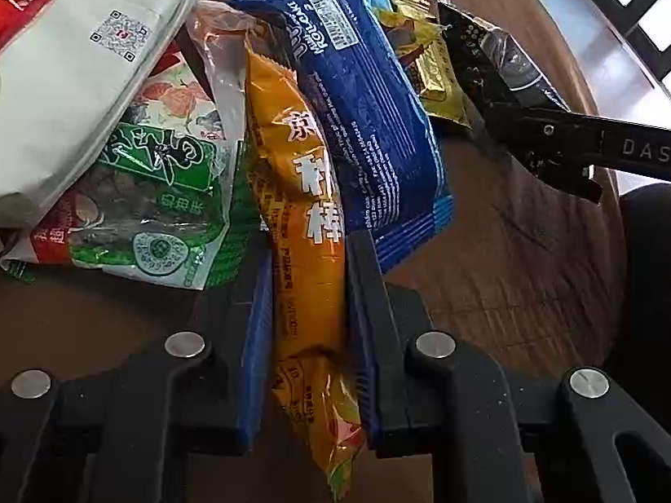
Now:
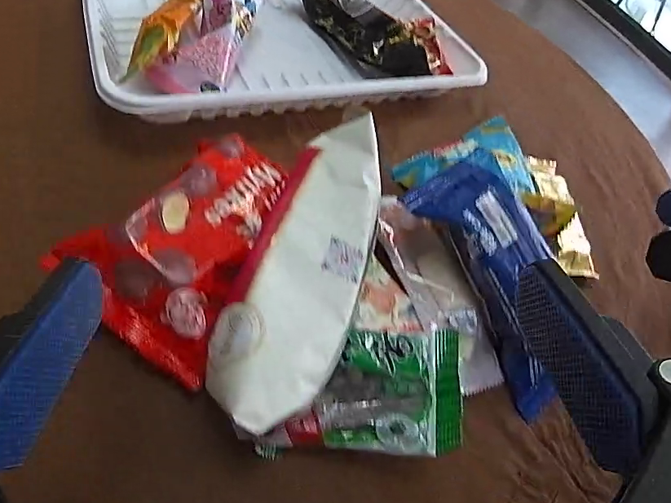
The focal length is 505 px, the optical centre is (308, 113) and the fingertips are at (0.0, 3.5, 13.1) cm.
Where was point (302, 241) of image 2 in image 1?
[75, 10]
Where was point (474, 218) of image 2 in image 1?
[302, 12]
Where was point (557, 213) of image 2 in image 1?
[416, 33]
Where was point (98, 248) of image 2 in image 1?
out of view
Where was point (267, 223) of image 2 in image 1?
out of view
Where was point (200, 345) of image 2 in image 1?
out of view
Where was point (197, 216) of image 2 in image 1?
out of view
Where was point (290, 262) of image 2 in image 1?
[54, 30]
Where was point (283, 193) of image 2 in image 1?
out of view
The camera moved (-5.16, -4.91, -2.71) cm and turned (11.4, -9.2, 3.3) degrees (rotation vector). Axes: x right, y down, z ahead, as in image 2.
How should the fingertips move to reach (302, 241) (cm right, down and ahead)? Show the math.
Same point in image 1: (75, 10)
Lens distortion: too large to triangulate
Estimated depth ≈ 19.5 cm
Right of the camera ≈ -0.2 cm
Down from the camera ≈ 5.1 cm
Offset = (right, down, depth) - fingertips = (-0.2, 5.1, 19.5) - (0.0, 3.5, 13.1) = (-0.2, 1.6, 6.4) cm
Is that point where the fingertips would close? no
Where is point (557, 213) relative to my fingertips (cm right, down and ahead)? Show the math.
Same point in image 1: (416, 33)
Lens distortion: too large to triangulate
Estimated depth ≈ 27.1 cm
Right of the camera ≈ 14.9 cm
Down from the camera ≈ 6.0 cm
Offset = (right, down, depth) - fingertips = (14.9, 6.0, 27.1) - (0.0, 3.5, 13.1) = (14.9, 2.5, 14.0) cm
Is that point where the fingertips would close? no
